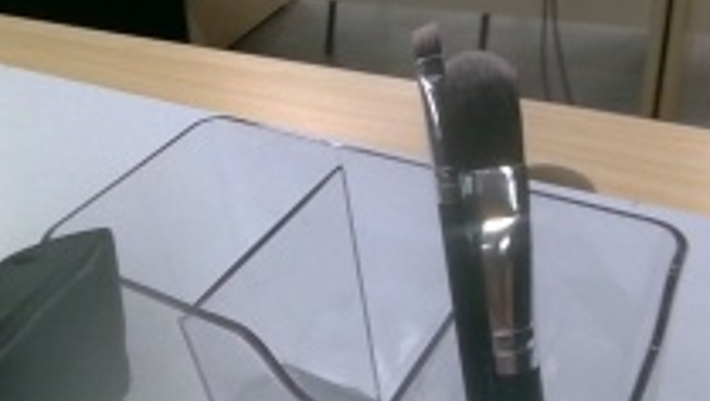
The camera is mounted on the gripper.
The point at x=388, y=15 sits 82.5 inches from the camera.
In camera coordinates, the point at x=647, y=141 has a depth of 14.9 inches.
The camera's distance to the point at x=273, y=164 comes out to 7.8 inches.
